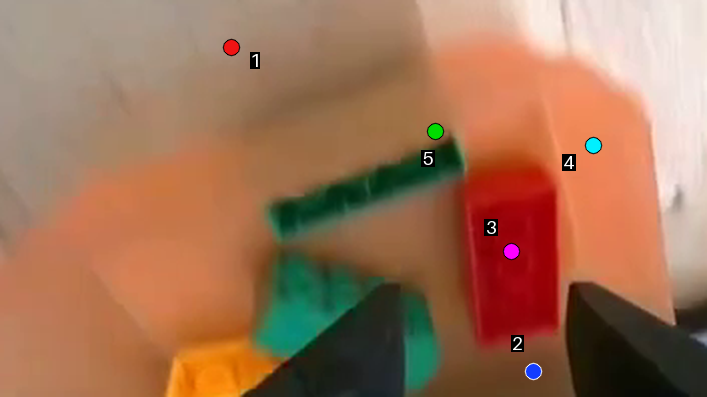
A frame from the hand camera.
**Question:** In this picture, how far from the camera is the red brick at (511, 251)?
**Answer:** 0.218 metres

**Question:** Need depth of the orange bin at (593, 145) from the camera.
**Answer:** 0.229 metres

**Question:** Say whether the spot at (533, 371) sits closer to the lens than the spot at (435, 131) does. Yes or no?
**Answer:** no

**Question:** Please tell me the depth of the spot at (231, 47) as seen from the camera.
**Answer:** 0.203 metres

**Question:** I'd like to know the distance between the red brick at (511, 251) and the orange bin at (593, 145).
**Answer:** 0.051 metres

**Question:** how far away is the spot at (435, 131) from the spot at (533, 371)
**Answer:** 0.114 metres

